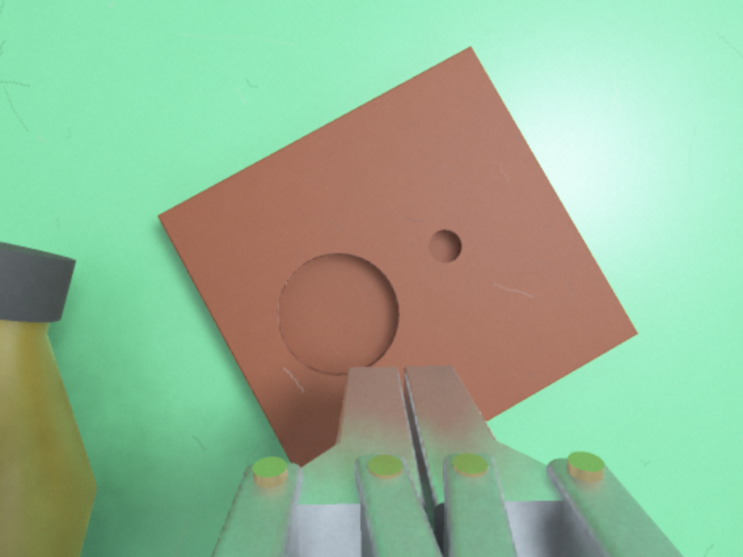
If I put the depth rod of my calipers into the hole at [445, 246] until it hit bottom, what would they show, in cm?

0.4

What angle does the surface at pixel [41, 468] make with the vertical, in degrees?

17

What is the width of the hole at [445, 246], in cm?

0.8

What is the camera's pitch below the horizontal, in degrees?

86

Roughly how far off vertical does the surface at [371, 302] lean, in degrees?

90

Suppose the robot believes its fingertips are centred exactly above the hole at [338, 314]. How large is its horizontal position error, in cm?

2.0

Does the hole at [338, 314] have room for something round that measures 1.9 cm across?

yep

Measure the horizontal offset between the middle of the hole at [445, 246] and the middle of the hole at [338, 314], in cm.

3.1

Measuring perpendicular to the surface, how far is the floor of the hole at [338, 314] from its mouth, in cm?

0.5

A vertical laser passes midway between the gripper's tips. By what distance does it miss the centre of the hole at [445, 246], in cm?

3.6

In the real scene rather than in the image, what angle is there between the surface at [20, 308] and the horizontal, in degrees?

53

